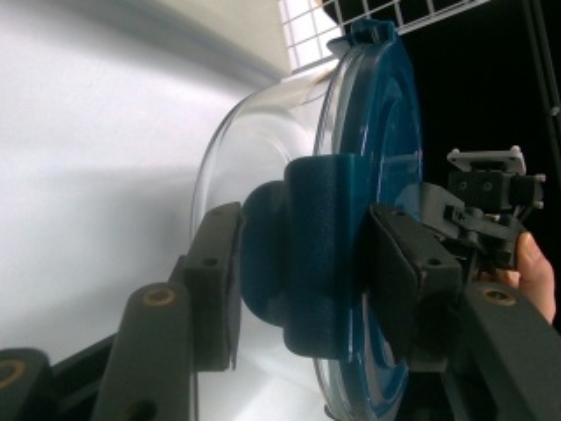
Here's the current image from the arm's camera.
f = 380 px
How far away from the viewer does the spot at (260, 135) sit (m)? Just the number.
0.170

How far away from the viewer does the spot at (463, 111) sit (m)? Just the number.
1.181

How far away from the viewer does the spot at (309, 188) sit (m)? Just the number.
0.098

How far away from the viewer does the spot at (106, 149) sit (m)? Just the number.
0.192

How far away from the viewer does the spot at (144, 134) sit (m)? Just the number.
0.217

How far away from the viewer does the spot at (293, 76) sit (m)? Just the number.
0.405

